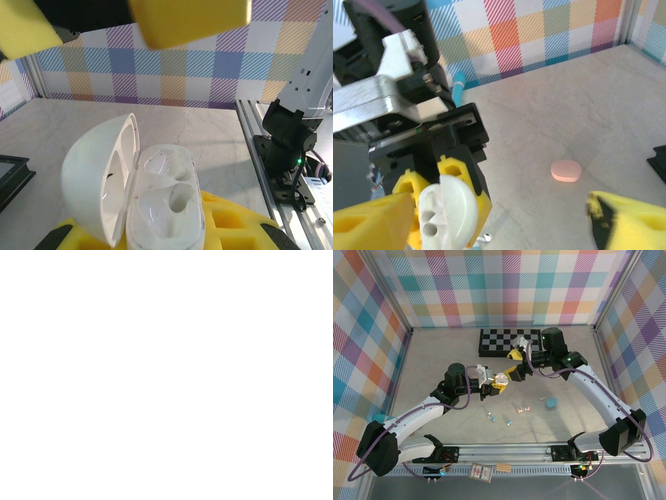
the spot at 435,198 depth: 13.5 centimetres
range to the pink case @ 566,171: 40.6 centimetres
depth of the spot at 539,234: 36.3 centimetres
